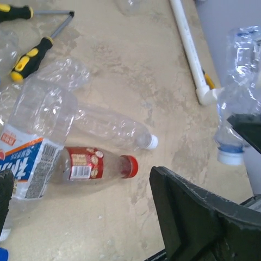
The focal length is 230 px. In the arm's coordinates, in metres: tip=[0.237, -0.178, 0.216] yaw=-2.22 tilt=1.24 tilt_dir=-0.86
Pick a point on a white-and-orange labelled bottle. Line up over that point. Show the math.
White-and-orange labelled bottle: pixel (27, 163)
Going straight down, the gripper lands at: (25, 189)
Offset right in the picture ~ -0.004 m
Offset up in the picture ~ 0.026 m
Picture right, in the arm's axes = (cos(yaw), sin(yaw)) = (cos(-2.22), sin(-2.22)) = (-0.605, -0.797)
Picture up, in the arm's axes = (-sin(yaw), cos(yaw)) = (0.797, -0.605)
Move = offset right * picture right + offset up * picture up = -0.004 * (-0.605, -0.797) + 0.026 * (0.797, -0.605) = (0.023, -0.013) m
Target = tip + move = (0.237, -0.178) + (0.023, -0.013) = (0.260, -0.191) m
Length of the move = sqrt(0.023**2 + (-0.013)**2) = 0.026 m
Already lined up (within 0.02 m)? 0.026 >= 0.02, so no
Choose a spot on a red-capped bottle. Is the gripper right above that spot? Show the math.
Red-capped bottle: pixel (92, 165)
Going straight down, the gripper lands at: (25, 189)
Offset right in the picture ~ 0.096 m
Offset up in the picture ~ 0.040 m
Picture right, in the arm's axes = (cos(yaw), sin(yaw)) = (cos(-2.22), sin(-2.22)) = (-0.605, -0.797)
Picture up, in the arm's axes = (-sin(yaw), cos(yaw)) = (0.797, -0.605)
Move = offset right * picture right + offset up * picture up = 0.096 * (-0.605, -0.797) + 0.040 * (0.797, -0.605) = (-0.026, -0.101) m
Target = tip + move = (0.237, -0.178) + (-0.026, -0.101) = (0.211, -0.279) m
Length of the move = sqrt((-0.026)**2 + (-0.101)**2) = 0.104 m
Lined up (within 0.02 m)? 0.104 >= 0.02, so no
